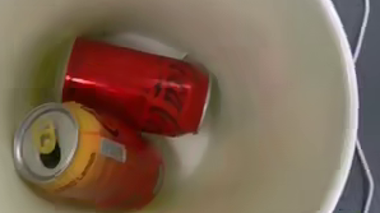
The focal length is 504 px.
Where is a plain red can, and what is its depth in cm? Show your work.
Position in the image: (138, 86)
Endpoints: (66, 74), (206, 108)
Apparent span = √((206 - 66)² + (108 - 74)²) = 144 px
True span ≈ 11.0 cm
Distance from the camera = focal length × true span / apparent span = 504 × 11.0 / 144 = 38.5 cm
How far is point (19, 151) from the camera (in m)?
0.31
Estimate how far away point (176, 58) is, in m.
0.42
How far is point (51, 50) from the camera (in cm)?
38.2
